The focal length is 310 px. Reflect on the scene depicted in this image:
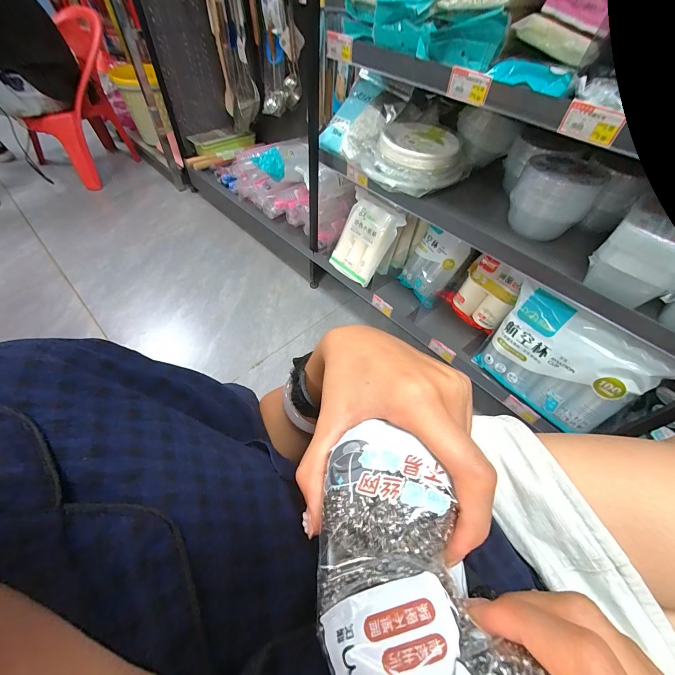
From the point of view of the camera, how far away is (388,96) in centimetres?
73.5

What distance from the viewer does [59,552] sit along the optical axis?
0.113 m

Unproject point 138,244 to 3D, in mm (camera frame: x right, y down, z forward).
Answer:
(-766, -358, 1183)

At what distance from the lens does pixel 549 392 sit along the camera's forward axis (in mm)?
676

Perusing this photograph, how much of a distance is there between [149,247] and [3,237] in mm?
485

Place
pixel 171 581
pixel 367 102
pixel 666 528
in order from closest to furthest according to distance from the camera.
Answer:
pixel 171 581
pixel 666 528
pixel 367 102

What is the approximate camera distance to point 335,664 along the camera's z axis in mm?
110

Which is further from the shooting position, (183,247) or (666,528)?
(183,247)

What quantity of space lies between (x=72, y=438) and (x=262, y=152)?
1.111 meters

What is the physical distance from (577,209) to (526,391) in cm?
38.4

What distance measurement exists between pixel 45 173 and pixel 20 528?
1.727 m

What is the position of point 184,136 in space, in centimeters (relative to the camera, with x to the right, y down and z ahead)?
(-63.5, -83.6, 126.5)

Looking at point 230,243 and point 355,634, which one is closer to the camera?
point 355,634

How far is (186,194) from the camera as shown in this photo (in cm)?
135.5

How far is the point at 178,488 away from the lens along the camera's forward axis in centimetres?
14.6

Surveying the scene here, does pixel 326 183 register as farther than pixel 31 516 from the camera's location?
Yes

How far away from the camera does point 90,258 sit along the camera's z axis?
3.740ft

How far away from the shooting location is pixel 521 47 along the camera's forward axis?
1.599 ft

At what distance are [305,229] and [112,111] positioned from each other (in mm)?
1071

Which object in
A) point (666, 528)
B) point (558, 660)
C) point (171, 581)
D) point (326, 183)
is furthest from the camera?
point (326, 183)

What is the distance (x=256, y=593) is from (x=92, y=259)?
138.4 cm

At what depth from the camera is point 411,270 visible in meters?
0.918

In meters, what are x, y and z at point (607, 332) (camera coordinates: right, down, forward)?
(0.504, -0.010, 0.583)
